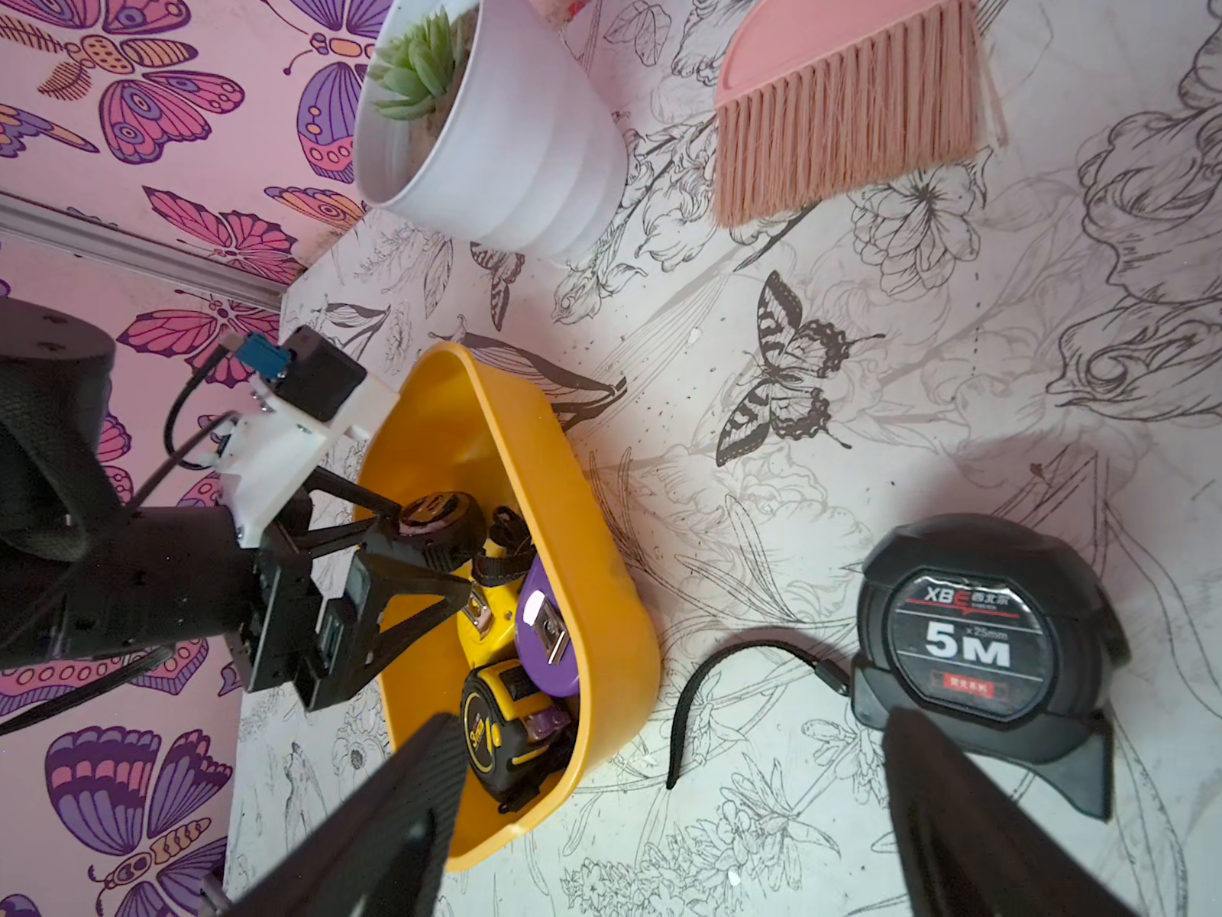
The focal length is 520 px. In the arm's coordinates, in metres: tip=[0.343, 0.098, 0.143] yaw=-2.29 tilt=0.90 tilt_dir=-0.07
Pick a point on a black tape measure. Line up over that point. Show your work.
Black tape measure: at (994, 644)
Spot straight below the gripper: (851, 667)
Gap right in the picture: about 0.042 m
Gap up in the picture: about 0.010 m
Picture right, in the arm's axes = (cos(yaw), sin(yaw)) = (cos(-2.29), sin(-2.29)) = (-0.659, -0.752)
Picture up, in the arm's axes = (-sin(yaw), cos(yaw)) = (0.752, -0.659)
Move = gap right * picture right + gap up * picture up = 0.042 * (-0.659, -0.752) + 0.010 * (0.752, -0.659) = (-0.020, -0.038) m
New position = tip + move = (0.343, 0.098) + (-0.020, -0.038) = (0.323, 0.060) m
Distance to move = sqrt((-0.020)^2 + (-0.038)^2) = 0.043 m
Lined up already (within 0.02 m)? 0.043 >= 0.02, so no
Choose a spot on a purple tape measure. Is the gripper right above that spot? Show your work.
Purple tape measure: at (545, 647)
Spot straight below the gripper: (851, 667)
Gap right in the picture: about -0.160 m
Gap up in the picture: about -0.009 m, after correcting for the viewing angle (in raw pixels, the point is above the landing spot)
Picture right, in the arm's axes = (cos(yaw), sin(yaw)) = (cos(-2.29), sin(-2.29)) = (-0.659, -0.752)
Picture up, in the arm's axes = (-sin(yaw), cos(yaw)) = (0.752, -0.659)
Move = gap right * picture right + gap up * picture up = -0.160 * (-0.659, -0.752) + (-0.009) * (0.752, -0.659) = (0.099, 0.126) m
New position = tip + move = (0.343, 0.098) + (0.099, 0.126) = (0.442, 0.224) m
Distance to move = sqrt(0.099^2 + 0.126^2) = 0.160 m
Lined up (within 0.02 m)? 0.160 >= 0.02, so no
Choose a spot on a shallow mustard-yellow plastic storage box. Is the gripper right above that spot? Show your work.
Shallow mustard-yellow plastic storage box: at (469, 434)
Spot straight below the gripper: (851, 667)
Gap right in the picture: about -0.278 m
Gap up in the picture: about 0.117 m
Picture right, in the arm's axes = (cos(yaw), sin(yaw)) = (cos(-2.29), sin(-2.29)) = (-0.659, -0.752)
Picture up, in the arm's axes = (-sin(yaw), cos(yaw)) = (0.752, -0.659)
Move = gap right * picture right + gap up * picture up = -0.278 * (-0.659, -0.752) + 0.117 * (0.752, -0.659) = (0.271, 0.132) m
New position = tip + move = (0.343, 0.098) + (0.271, 0.132) = (0.614, 0.230) m
Distance to move = sqrt(0.271^2 + 0.132^2) = 0.301 m
Lined up (within 0.02 m)? 0.301 >= 0.02, so no
